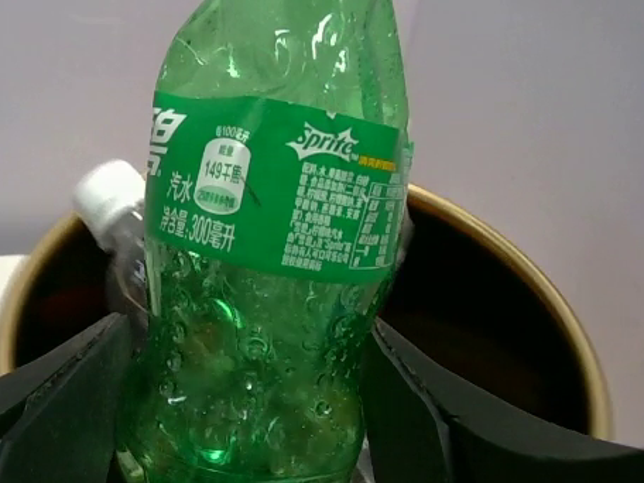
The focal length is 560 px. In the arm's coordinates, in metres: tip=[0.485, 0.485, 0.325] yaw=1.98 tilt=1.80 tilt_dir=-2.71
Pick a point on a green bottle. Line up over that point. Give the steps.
Green bottle: at (283, 153)
Where the gripper would land: (245, 329)
Gap right in the image: about 0.003 m
Gap up in the image: about -0.007 m, ignoring height (the point only appears above the landing spot because of the viewpoint)
Image right, in the arm's axes = (cos(yaw), sin(yaw)) = (cos(1.98), sin(1.98)) = (-0.398, 0.917)
Image up, in the arm's axes = (-sin(yaw), cos(yaw)) = (-0.917, -0.398)
Move = gap right * image right + gap up * image up = 0.003 * (-0.398, 0.917) + (-0.007) * (-0.917, -0.398) = (0.005, 0.006) m
Goal = tip + move = (0.485, 0.485) + (0.005, 0.006) = (0.490, 0.491) m
Length of the move = sqrt(0.005^2 + 0.006^2) = 0.008 m
Lined up already (within 0.02 m)? 0.008 < 0.02, so yes
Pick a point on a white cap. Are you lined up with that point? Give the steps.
White cap: at (113, 188)
Where the gripper would land: (245, 329)
Gap right in the image: about -0.054 m
Gap up in the image: about 0.082 m
Image right, in the arm's axes = (cos(yaw), sin(yaw)) = (cos(1.98), sin(1.98)) = (-0.398, 0.917)
Image up, in the arm's axes = (-sin(yaw), cos(yaw)) = (-0.917, -0.398)
Move = gap right * image right + gap up * image up = -0.054 * (-0.398, 0.917) + 0.082 * (-0.917, -0.398) = (-0.054, -0.082) m
Goal = tip + move = (0.485, 0.485) + (-0.054, -0.082) = (0.431, 0.403) m
Length of the move = sqrt((-0.054)^2 + (-0.082)^2) = 0.098 m
Lined up (within 0.02 m)? 0.098 >= 0.02, so no
